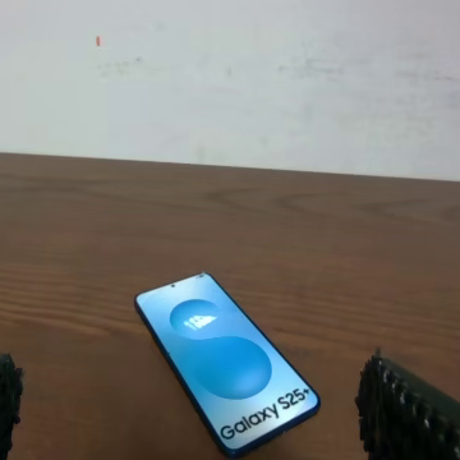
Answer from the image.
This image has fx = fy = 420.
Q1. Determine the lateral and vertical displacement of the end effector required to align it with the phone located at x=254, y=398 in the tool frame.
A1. To center the phone located at x=254, y=398 on the tool axis, the gripper moves 0.040 meters right and 0.145 meters down.

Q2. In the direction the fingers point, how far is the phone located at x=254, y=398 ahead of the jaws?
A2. 0.124 meters forward.

